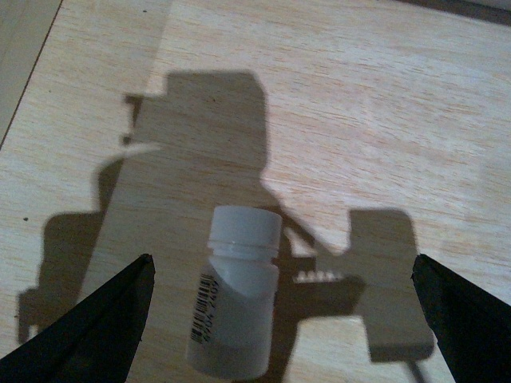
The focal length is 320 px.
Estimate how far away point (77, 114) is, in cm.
14.7
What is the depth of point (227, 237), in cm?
10.0
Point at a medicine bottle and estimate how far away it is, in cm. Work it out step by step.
Position in the image: (234, 304)
Edge pixels: (198, 287), (273, 298)
Size in pixels = sqrt((273 - 198)^2 + (298 - 287)^2) = 76 px
Real size ≈ 2.4 cm
Distance from the camera = focal length * real size / size in pixels = 320 * 2.4 / 76 = 10.1 cm
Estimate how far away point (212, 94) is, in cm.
14.9
